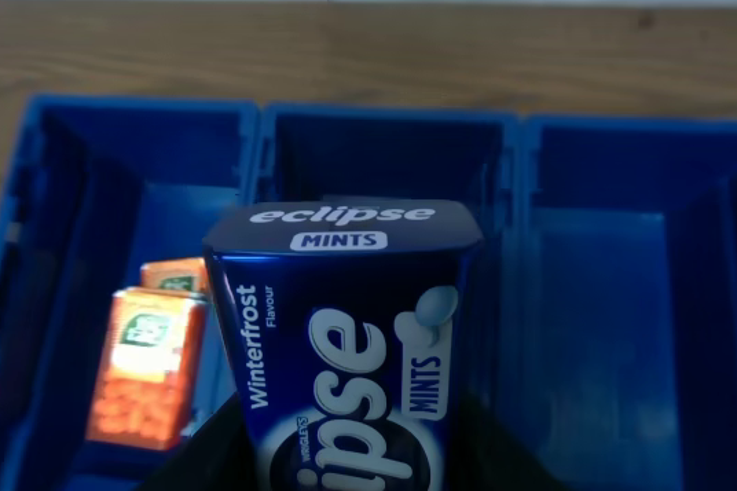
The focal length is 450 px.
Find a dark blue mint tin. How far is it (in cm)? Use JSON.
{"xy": [337, 277], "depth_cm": 5.7}
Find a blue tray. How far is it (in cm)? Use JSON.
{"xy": [634, 348], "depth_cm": 21.4}
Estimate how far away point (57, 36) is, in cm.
29.3
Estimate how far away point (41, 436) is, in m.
0.185
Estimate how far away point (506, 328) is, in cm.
14.6
